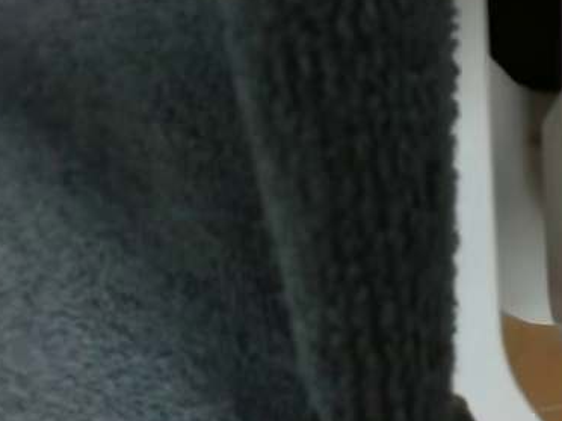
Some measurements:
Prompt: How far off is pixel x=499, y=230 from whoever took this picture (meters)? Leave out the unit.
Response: 0.241

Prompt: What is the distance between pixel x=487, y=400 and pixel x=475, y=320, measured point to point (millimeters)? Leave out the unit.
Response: 23

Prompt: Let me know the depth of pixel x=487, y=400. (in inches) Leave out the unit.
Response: 9.6

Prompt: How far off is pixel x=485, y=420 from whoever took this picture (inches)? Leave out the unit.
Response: 9.7

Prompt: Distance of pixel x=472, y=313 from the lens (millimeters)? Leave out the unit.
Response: 239

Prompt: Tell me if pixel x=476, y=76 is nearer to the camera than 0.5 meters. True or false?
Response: True

